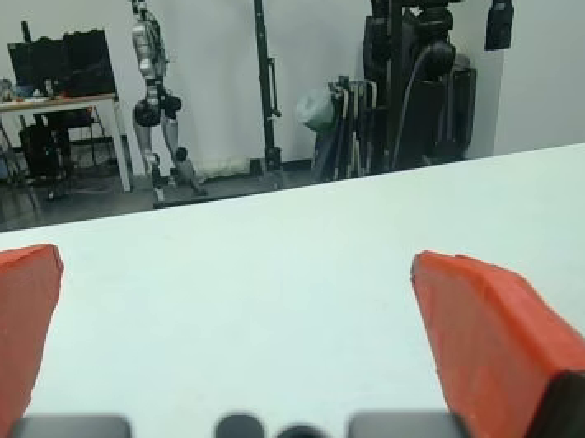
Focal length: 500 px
[INFO] point (345, 104) range from camera (meters): 3.5
[INFO] point (425, 114) camera depth (meters): 2.6
[INFO] point (58, 172)/point (191, 371) closer to camera: point (191, 371)
[INFO] point (284, 78) z distance from camera (meters): 3.7
[INFO] point (27, 201) depth from viewpoint (meters): 3.6
[INFO] range point (27, 201) to point (284, 78) (meters): 2.1
[INFO] depth reading for point (399, 247) (meters): 0.5
